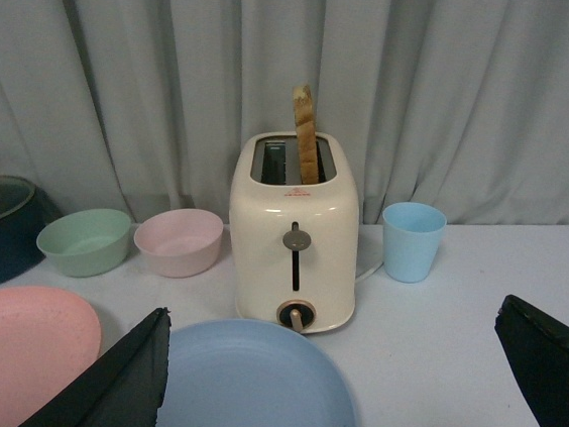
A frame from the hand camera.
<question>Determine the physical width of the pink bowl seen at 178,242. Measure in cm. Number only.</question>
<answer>11.3</answer>
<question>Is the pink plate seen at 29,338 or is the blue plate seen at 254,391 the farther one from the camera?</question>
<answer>pink plate</answer>
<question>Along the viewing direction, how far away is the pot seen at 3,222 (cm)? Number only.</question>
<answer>49.1</answer>
